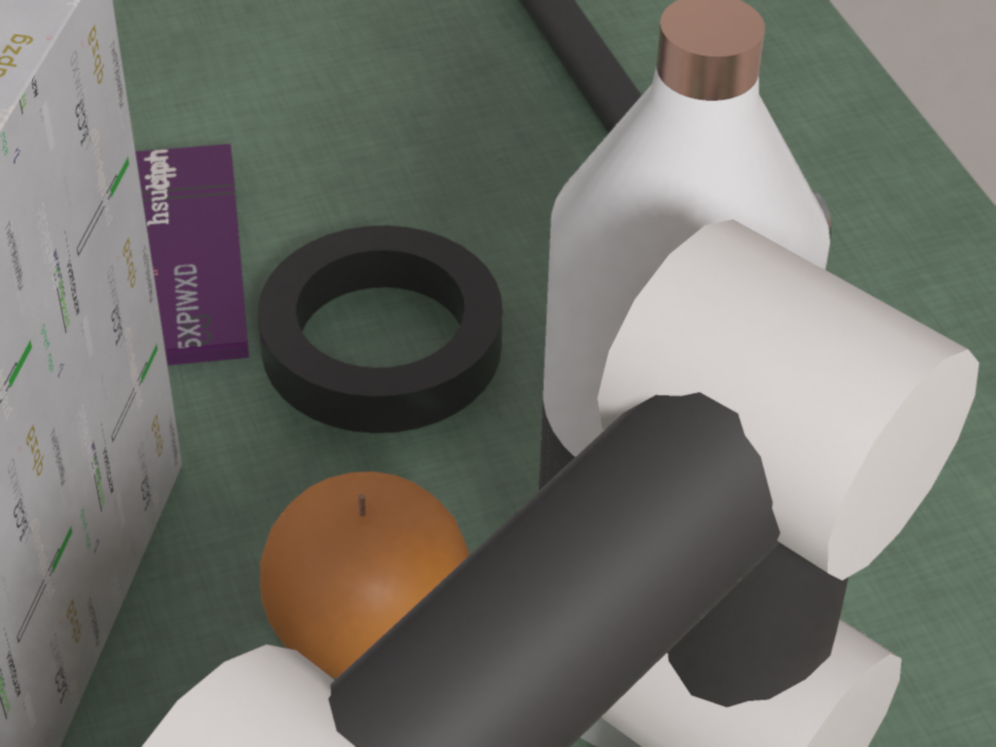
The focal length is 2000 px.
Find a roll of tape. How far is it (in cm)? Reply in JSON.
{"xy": [386, 387], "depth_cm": 86.9}
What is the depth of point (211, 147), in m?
1.002
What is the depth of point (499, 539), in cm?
49.8
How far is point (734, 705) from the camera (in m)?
0.586
